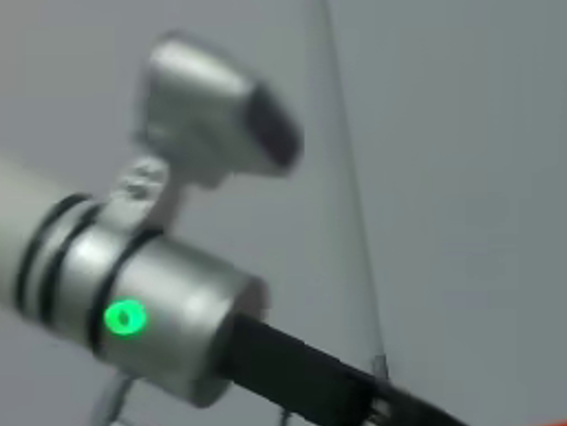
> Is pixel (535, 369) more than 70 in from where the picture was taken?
No.
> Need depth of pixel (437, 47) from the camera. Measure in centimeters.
87 cm.
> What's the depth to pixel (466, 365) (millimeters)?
887 mm.
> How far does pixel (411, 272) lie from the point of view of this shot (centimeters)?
92 cm.
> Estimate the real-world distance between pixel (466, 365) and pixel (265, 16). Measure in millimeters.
284 mm.
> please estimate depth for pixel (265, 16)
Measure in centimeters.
95 cm.
